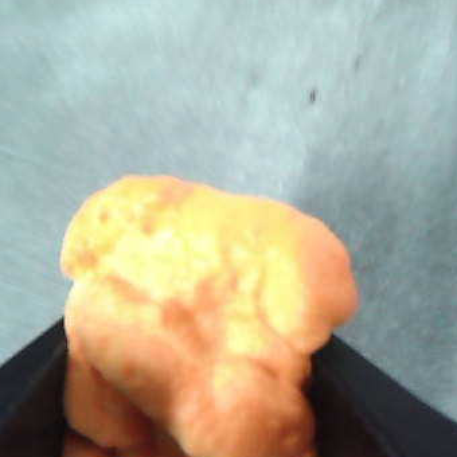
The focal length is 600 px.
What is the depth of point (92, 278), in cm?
10.1
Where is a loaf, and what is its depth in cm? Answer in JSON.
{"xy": [206, 335], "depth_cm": 9.4}
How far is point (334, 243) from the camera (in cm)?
10.7
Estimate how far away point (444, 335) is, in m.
0.205
